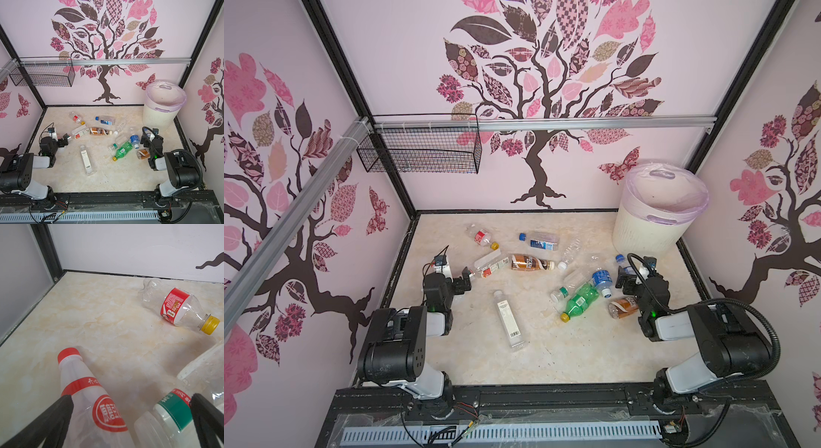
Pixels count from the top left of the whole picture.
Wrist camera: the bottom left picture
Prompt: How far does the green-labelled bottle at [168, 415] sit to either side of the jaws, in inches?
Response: Right 1.4 inches

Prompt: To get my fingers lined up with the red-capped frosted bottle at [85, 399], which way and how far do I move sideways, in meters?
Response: Left 0.043 meters

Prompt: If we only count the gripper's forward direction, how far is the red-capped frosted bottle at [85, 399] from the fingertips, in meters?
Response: About 0.016 meters

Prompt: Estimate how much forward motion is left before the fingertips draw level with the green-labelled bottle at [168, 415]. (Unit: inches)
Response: About 0.2 inches

